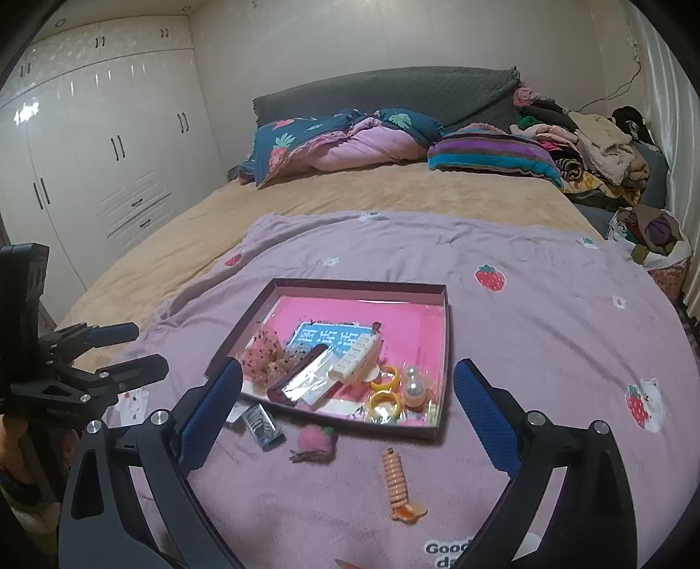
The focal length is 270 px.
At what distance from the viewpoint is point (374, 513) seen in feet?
0.624

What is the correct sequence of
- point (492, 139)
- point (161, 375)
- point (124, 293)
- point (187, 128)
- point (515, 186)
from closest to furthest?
point (161, 375)
point (124, 293)
point (515, 186)
point (492, 139)
point (187, 128)

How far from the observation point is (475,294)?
40.5 cm

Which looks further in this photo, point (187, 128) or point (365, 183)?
point (187, 128)

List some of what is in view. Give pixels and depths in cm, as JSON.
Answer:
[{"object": "pink pompom clip", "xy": [316, 440], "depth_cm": 23.8}, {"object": "orange spiral clip", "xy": [396, 482], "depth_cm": 20.5}, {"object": "grey packet", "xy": [263, 424], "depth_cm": 26.8}, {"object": "blanket", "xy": [547, 306], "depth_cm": 34.3}]

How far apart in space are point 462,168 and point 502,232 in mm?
647

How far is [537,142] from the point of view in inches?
34.69

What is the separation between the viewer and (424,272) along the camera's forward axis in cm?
47.3

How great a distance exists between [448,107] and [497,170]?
0.957m

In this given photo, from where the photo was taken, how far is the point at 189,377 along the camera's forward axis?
354 millimetres

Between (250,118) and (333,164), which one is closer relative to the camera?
(333,164)

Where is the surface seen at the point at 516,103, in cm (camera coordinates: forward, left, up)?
(124.9, -116.1, 127.3)

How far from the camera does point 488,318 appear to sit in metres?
0.358

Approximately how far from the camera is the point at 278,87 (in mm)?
1871

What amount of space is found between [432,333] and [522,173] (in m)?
0.977

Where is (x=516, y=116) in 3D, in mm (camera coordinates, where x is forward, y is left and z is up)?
(1331, -1198, 1210)

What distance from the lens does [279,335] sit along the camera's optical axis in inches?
16.17

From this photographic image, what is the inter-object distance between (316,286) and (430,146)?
3.288 ft
